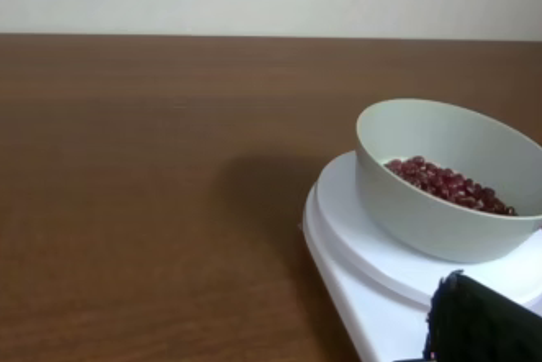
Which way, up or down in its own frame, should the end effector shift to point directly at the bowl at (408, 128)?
Down
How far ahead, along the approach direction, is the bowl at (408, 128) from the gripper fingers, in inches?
Approx. 9.9 inches
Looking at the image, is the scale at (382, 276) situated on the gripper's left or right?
Right
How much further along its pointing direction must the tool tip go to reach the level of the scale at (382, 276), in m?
Approx. 0.149 meters
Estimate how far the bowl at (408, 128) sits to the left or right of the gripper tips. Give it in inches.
Right: 5.9 inches
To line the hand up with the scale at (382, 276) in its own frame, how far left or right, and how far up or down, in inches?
Right: 4.1 inches / down: 5.4 inches
